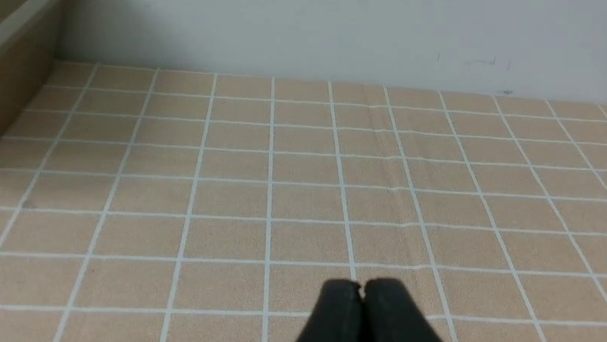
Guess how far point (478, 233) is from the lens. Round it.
roughly 17in
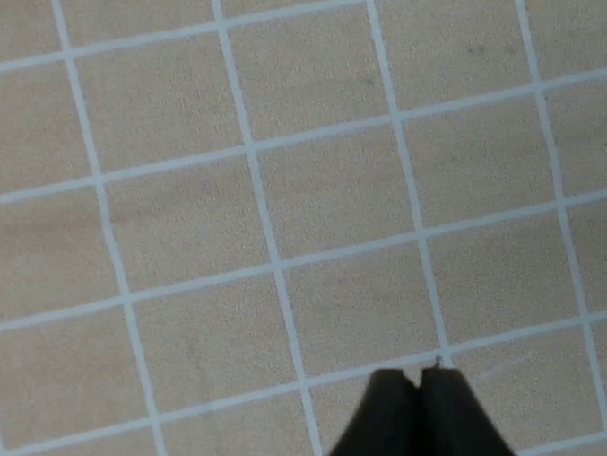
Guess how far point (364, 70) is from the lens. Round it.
roughly 10in
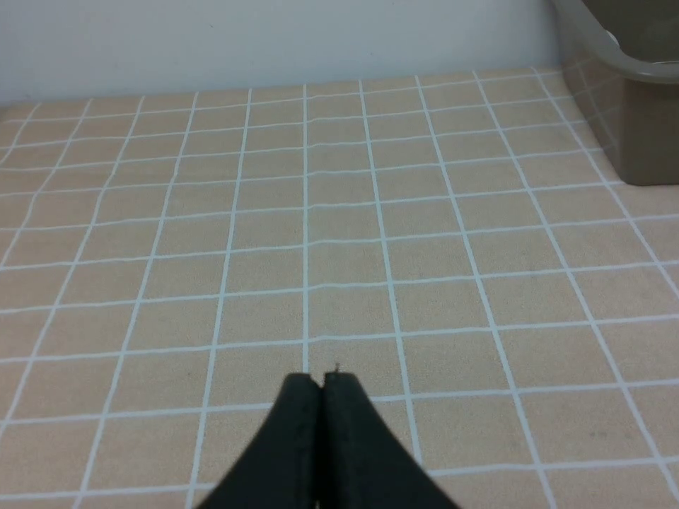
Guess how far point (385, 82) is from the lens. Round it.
roughly 22in
